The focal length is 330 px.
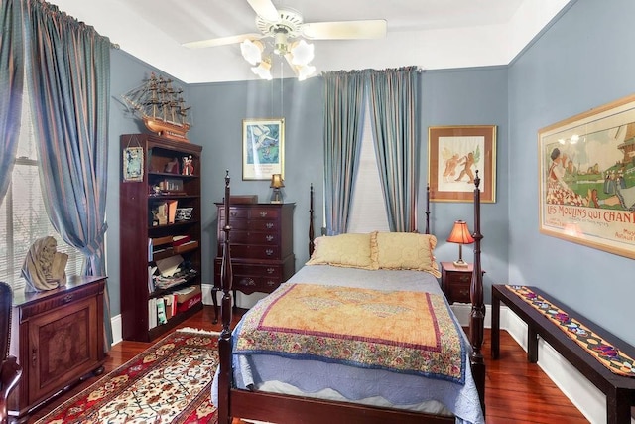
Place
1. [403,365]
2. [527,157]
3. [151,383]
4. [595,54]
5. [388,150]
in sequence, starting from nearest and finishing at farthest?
[403,365] < [595,54] < [151,383] < [527,157] < [388,150]

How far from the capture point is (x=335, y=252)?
343 centimetres

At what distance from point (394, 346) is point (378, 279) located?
3.72 feet

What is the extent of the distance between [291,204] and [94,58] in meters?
2.37

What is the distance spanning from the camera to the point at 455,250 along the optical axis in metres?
3.82

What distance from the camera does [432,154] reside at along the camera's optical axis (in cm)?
382

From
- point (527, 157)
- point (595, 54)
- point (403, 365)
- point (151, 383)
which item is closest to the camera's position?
point (403, 365)

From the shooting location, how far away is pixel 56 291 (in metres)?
2.33

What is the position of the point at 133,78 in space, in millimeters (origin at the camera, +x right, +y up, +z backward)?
(-1942, 1403, -3471)

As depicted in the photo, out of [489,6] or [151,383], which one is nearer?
[151,383]

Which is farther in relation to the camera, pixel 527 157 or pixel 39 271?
pixel 527 157

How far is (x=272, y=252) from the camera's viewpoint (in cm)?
379

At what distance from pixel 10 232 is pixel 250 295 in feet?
8.17

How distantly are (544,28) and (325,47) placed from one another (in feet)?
7.24

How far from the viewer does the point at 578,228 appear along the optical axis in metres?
2.32

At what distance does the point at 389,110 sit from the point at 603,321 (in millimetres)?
2722

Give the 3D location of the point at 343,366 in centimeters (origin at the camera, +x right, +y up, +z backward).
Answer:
(15, -87, -186)

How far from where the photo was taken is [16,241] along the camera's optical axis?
248 centimetres

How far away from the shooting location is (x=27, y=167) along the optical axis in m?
2.55

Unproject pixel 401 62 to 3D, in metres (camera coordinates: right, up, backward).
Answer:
(0.98, 1.76, -3.86)

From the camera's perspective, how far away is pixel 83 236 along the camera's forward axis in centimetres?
280

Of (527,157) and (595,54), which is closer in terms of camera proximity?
(595,54)

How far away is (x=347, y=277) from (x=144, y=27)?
3.44 m
